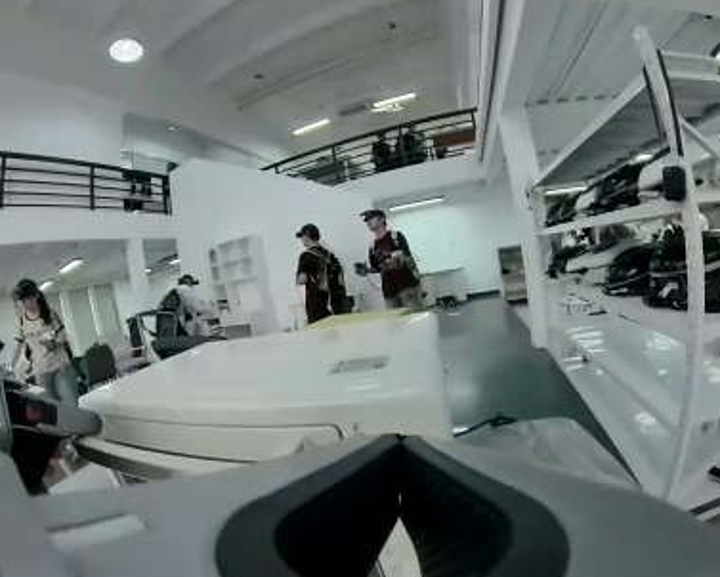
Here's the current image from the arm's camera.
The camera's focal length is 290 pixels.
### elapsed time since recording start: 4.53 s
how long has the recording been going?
It has been going for 4.53 s.

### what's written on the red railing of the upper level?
The railing is black, not red, and no writing is visible on it.

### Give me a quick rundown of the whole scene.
It's a bright indoor workspace with white walls, a dark floor and an upper level behind black railings. Several people in caps are standing around, some wearing backpacks. A white boxy object is right in front of the gripper, and a white rack holding dark gear is on the right.

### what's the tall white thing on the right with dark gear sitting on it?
A shelving rack.

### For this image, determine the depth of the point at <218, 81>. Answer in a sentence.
It's roughly 516 centimeters from the lens.

